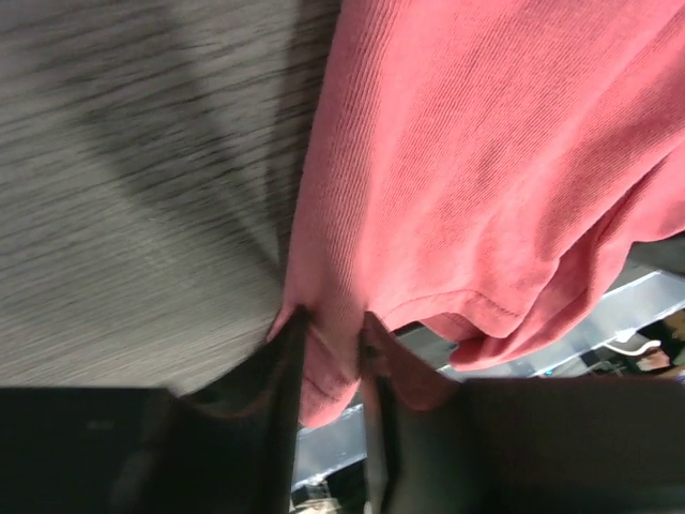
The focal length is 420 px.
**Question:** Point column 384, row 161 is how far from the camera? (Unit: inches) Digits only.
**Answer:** 3.9

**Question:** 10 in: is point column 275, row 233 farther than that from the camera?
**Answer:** no

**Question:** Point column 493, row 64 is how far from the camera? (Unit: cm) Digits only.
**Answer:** 8.9

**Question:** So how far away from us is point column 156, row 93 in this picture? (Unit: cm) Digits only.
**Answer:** 7.0

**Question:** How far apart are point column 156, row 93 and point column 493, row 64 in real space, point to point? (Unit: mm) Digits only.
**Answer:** 67

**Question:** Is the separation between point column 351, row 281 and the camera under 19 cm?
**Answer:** yes

